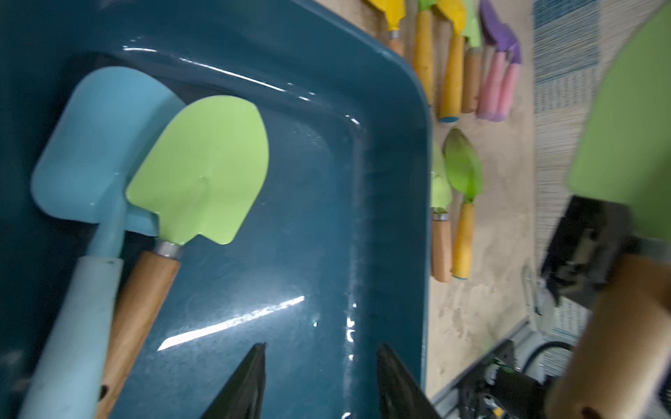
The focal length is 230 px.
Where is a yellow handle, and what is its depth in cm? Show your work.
Pixel: (462, 255)
Edge pixels: (461, 278), (465, 203)
Apparent size = √((465 - 461)² + (278 - 203)²) = 75 px
Physical size ≈ 10.0 cm
Depth = focal length × physical size / apparent size = 230 × 10.0 / 75 = 30.7 cm
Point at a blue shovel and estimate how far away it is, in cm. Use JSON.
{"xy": [120, 111], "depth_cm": 11.9}
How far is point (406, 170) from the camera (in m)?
0.21
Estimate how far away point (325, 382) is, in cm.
23.0
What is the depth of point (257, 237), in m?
0.19
